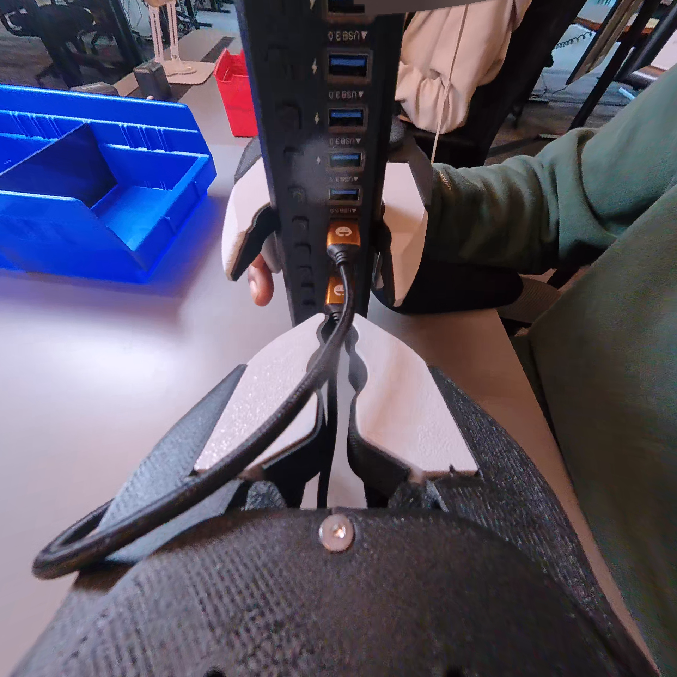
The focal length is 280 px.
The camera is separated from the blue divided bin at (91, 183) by 37.0 cm.
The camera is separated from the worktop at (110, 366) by 25.0 cm.
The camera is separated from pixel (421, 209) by 14.5 cm.
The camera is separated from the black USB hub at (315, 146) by 10.9 cm.
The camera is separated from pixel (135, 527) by 5.3 cm.
